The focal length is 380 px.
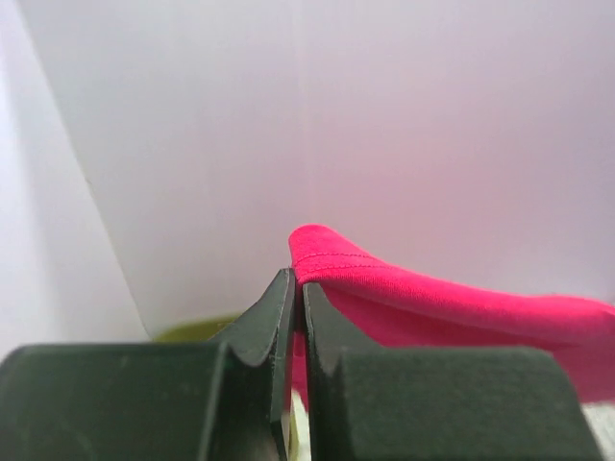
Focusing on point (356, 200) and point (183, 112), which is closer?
point (183, 112)

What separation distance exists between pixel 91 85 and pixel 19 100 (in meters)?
0.107

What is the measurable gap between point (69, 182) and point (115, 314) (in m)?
0.247

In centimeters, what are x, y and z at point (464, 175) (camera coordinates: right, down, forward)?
(31.8, -11.3, 72.3)

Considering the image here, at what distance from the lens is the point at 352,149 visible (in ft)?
2.222

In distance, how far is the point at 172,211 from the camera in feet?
2.288

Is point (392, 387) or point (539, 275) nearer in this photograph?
point (392, 387)

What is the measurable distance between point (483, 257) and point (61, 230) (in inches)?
31.45

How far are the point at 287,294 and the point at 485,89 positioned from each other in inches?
27.07

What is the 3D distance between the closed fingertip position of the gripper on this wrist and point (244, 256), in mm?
619

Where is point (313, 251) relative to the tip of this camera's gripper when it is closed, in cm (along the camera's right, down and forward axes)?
(0.7, -1.1, -0.5)

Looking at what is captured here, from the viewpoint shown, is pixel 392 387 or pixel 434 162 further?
pixel 434 162

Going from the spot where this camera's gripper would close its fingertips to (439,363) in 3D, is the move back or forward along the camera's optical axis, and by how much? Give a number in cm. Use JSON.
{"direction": "back", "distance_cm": 11.7}

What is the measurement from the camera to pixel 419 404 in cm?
3.0

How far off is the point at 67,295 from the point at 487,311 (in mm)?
579

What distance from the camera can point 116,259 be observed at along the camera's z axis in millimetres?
724

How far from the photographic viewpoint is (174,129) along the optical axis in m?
0.627

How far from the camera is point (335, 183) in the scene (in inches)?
27.76

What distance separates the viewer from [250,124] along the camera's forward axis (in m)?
0.638

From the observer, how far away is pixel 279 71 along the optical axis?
60.3 centimetres

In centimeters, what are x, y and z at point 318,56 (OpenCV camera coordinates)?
(3.0, -28.4, 59.8)

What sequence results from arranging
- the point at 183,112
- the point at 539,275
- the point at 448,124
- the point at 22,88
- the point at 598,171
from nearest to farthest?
the point at 22,88 → the point at 183,112 → the point at 448,124 → the point at 598,171 → the point at 539,275

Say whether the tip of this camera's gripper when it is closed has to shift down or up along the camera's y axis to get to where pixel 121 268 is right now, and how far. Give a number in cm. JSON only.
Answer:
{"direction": "down", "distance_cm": 5.0}

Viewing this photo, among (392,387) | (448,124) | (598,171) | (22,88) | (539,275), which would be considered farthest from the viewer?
(539,275)

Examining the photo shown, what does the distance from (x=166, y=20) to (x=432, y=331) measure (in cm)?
59.4

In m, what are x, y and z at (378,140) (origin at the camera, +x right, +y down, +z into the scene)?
(0.140, -0.167, 0.675)

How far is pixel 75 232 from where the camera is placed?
595mm
